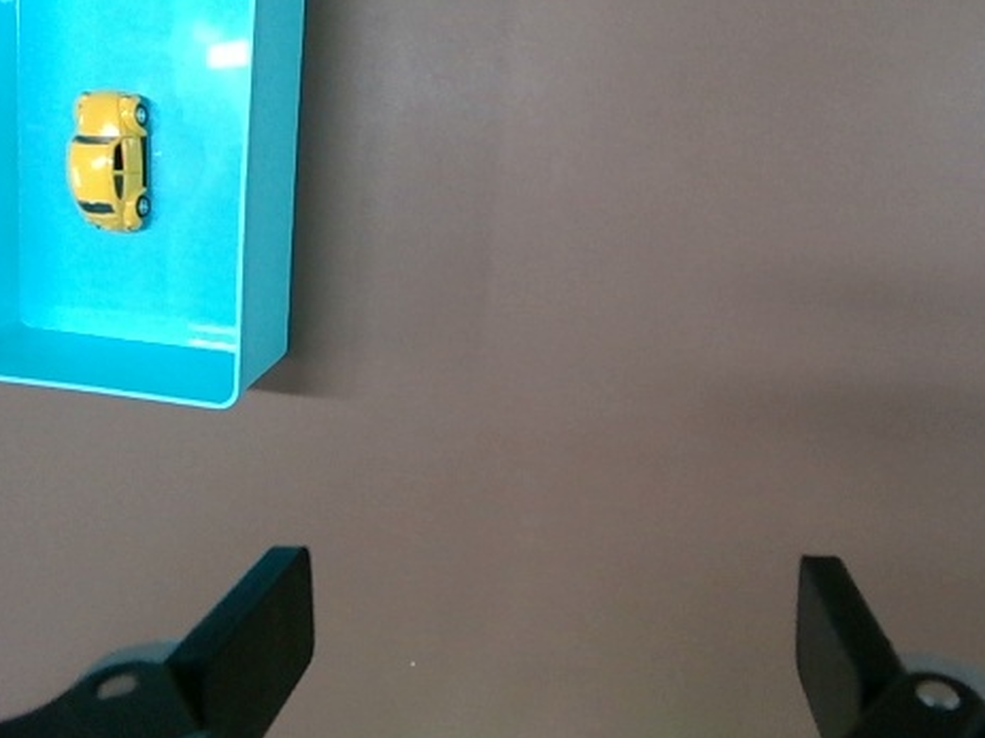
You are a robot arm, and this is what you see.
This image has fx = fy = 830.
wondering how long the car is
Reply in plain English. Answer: The actual length of the car is close to 10.4 centimeters.
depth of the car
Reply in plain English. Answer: From where the picture was taken, the car is about 60.8 centimeters away.
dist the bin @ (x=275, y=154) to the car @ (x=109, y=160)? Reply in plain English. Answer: The estimated distance from the car to the bin is 13.6 centimeters.
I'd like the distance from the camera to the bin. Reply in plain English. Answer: From the look of it, the bin is 58.5 centimeters from the camera.
